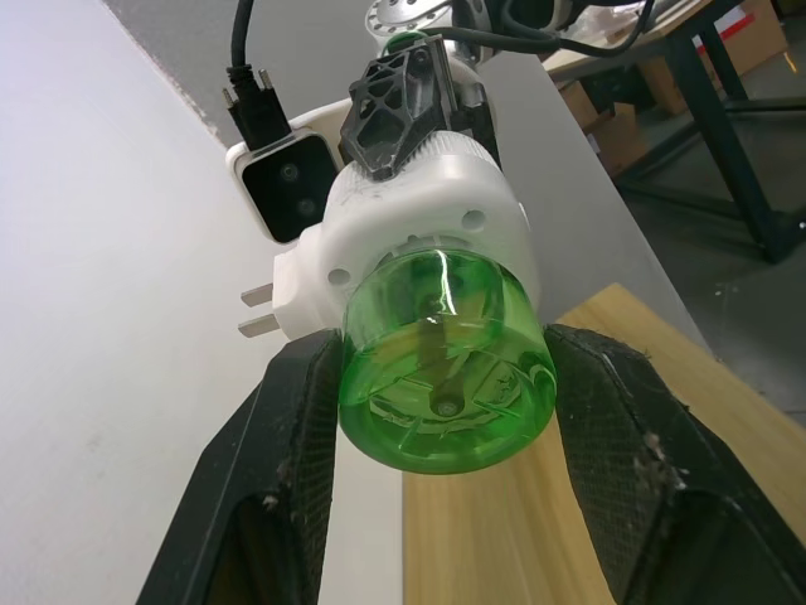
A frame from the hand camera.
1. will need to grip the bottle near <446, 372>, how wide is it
3.8 cm.
